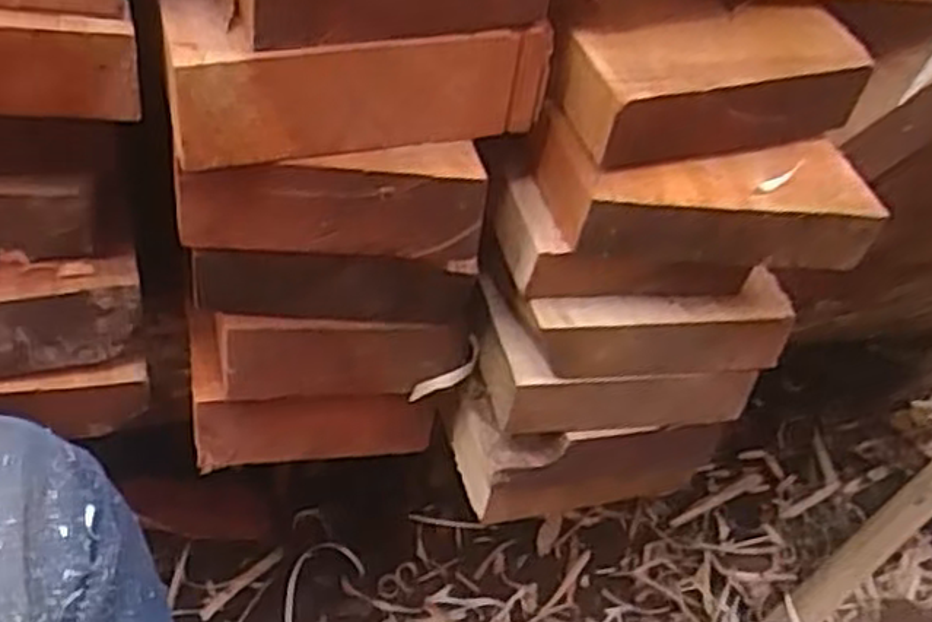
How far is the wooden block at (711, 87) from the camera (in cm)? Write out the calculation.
Edge pixels: (556, 103), (871, 58)
True size: about 13.2 cm
Size in pixels = sqrt((871 - 556)^2 + (103 - 58)^2) = 318 px
Focal length: about 990 px
Depth = focal length * true size / size in pixels = 990 * 13.2 / 318 = 41.1 cm
